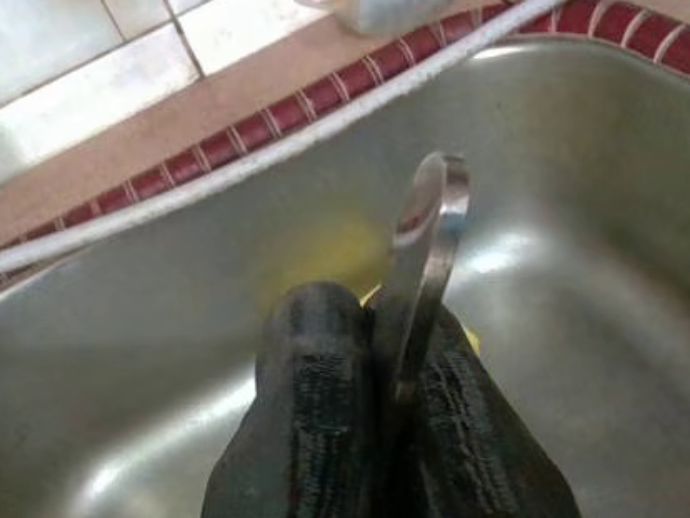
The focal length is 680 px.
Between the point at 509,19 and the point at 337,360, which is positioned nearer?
the point at 337,360

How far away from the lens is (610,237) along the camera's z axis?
0.360 meters

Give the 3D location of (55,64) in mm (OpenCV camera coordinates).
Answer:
(-151, -102, 343)

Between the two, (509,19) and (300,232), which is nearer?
(509,19)

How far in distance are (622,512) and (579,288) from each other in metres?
0.122

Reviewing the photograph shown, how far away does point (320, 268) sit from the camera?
0.370 m

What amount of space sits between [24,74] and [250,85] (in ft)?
0.384

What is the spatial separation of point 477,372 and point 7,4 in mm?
332

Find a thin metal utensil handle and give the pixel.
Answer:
(419, 257)

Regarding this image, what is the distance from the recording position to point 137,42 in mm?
354

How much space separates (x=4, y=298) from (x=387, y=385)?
287mm

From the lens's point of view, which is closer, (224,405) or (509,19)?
(509,19)

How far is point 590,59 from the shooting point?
0.307 meters

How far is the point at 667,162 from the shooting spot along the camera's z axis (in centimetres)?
30.0

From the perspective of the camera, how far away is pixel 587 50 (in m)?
0.307

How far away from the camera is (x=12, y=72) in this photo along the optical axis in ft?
1.102

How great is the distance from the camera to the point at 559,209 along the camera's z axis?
37.3cm

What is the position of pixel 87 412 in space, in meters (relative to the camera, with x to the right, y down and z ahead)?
(-0.141, 0.084, 0.356)
